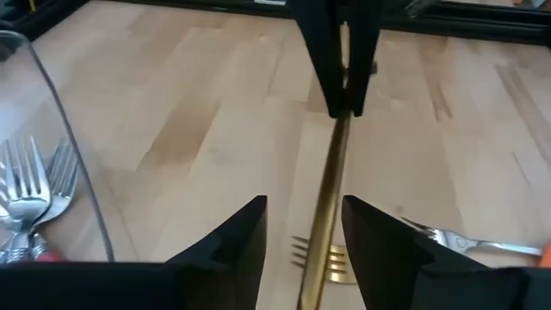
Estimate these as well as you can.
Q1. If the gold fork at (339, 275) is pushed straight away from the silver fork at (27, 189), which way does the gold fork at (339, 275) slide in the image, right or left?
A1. right

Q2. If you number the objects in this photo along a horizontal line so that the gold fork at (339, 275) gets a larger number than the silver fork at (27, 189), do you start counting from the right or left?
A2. left

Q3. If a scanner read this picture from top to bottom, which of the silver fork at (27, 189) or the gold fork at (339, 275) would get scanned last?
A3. the gold fork

